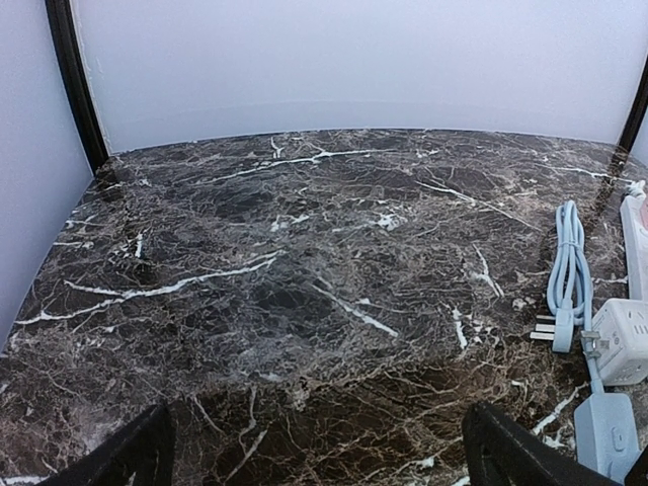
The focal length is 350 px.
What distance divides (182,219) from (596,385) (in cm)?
42.2

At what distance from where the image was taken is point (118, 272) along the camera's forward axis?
30.9 cm

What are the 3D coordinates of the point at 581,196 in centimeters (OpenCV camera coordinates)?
(39.9, -7.1, 41.2)

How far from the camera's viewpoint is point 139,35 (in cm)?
42.1

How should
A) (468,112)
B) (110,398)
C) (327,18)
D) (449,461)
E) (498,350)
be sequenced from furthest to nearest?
(468,112)
(327,18)
(498,350)
(110,398)
(449,461)

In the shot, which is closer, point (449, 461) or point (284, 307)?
point (449, 461)

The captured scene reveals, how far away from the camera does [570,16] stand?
1.432 ft

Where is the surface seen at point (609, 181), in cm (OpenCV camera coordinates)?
(51.7, -11.0, 45.3)

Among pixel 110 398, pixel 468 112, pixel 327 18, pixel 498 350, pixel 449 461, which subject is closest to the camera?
pixel 449 461

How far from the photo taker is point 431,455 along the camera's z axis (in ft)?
0.613

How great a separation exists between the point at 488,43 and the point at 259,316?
571mm

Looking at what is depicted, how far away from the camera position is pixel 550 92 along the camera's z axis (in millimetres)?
543

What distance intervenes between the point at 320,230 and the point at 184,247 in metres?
0.139

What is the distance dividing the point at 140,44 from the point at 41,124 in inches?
7.62

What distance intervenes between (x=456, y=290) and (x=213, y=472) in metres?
0.243

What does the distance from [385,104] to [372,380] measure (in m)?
0.465

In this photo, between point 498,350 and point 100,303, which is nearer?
point 498,350

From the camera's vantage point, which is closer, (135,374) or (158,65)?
(135,374)

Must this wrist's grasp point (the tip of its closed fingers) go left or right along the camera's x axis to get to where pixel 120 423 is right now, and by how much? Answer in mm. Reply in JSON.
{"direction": "left", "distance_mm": 141}

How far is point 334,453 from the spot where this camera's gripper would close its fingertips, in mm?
127

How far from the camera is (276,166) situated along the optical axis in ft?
1.480

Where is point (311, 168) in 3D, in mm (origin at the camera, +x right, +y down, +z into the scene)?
(-5, -98, 445)

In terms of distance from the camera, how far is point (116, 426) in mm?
196

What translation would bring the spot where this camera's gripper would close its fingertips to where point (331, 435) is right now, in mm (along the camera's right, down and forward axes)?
(8, 69, 108)

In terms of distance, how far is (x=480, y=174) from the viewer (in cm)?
44.2

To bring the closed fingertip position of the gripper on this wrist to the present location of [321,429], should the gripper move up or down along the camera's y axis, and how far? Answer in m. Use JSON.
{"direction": "down", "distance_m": 0.067}

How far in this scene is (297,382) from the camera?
0.757ft
